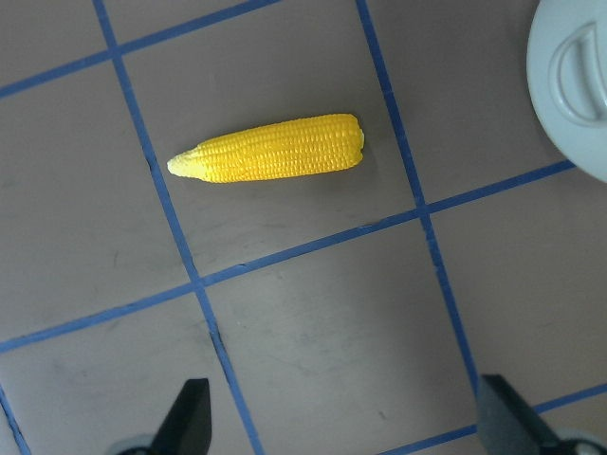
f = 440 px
[INFO] depth reading for pixel (360, 55): 419 mm
[INFO] pixel (140, 287) camera distance: 444 mm
[INFO] point-to-point distance pixel (11, 50)–pixel (140, 287): 260 mm
[INFO] pixel (392, 45) depth value: 418 mm
[INFO] true distance pixel (360, 55) to pixel (331, 119): 81 mm
